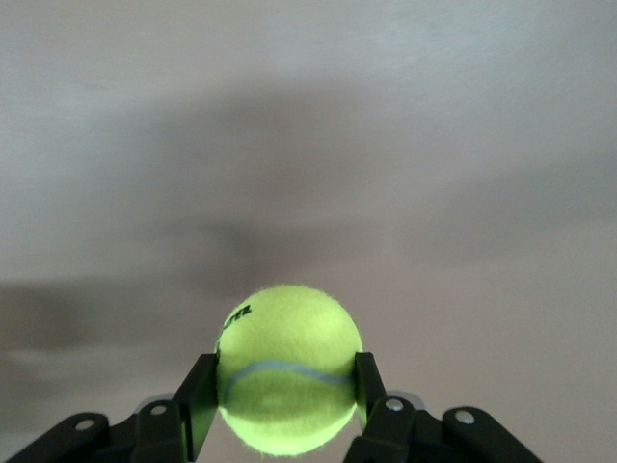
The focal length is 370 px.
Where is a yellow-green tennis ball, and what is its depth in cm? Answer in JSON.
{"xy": [287, 344], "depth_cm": 13.7}
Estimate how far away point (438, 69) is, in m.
0.253
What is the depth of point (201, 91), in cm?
27.1
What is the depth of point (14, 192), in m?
0.317
